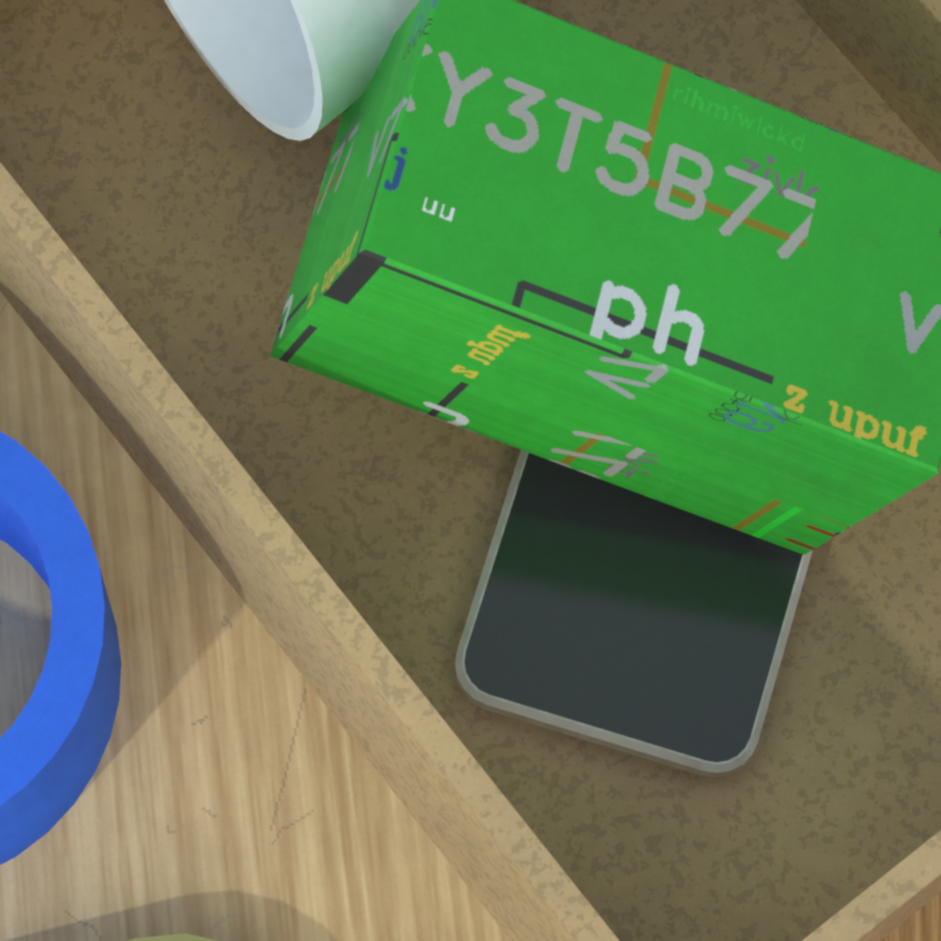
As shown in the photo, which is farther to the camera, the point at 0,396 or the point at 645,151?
the point at 0,396

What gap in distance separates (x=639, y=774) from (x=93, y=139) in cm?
19.6

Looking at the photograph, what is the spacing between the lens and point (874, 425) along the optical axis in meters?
0.661

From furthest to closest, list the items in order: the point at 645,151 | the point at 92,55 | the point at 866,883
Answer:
the point at 92,55 > the point at 866,883 > the point at 645,151

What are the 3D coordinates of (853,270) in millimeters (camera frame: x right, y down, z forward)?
(79, -41, 670)

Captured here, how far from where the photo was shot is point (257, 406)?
0.744 metres

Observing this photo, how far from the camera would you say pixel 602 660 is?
0.719m

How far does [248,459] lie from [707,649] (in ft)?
0.370

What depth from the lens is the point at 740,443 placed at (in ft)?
2.215

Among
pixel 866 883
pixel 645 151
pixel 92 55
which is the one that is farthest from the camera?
pixel 92 55

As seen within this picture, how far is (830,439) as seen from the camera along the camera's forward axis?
2.171ft

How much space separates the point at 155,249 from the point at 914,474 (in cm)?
19.3

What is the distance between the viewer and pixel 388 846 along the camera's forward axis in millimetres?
717

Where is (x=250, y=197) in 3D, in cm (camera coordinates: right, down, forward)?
(-5.1, -6.4, 75.9)

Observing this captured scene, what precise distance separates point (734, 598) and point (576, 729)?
1.83 inches

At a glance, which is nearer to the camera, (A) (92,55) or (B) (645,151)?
(B) (645,151)

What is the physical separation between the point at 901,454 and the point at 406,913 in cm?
15.1

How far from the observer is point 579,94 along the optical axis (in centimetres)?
66.0

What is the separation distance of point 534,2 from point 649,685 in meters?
0.171

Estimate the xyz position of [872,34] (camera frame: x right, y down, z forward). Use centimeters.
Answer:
(9.3, -10.1, 75.3)

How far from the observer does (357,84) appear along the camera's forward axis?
0.691 meters

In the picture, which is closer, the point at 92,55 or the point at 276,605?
the point at 276,605

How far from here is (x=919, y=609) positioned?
73.4 cm
